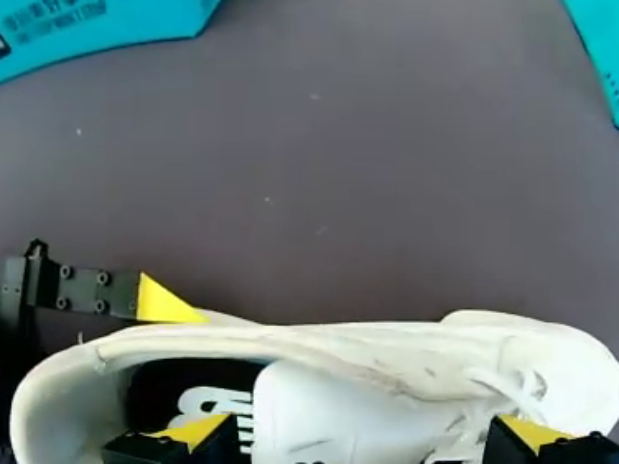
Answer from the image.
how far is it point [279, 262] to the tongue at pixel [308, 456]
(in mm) 123 millimeters
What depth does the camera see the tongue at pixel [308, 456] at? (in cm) 8.6 centimeters
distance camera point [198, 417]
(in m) 0.135 meters
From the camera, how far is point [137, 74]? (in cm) 25.0 centimeters
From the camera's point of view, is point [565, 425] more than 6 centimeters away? yes
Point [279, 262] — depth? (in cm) 19.9 centimeters
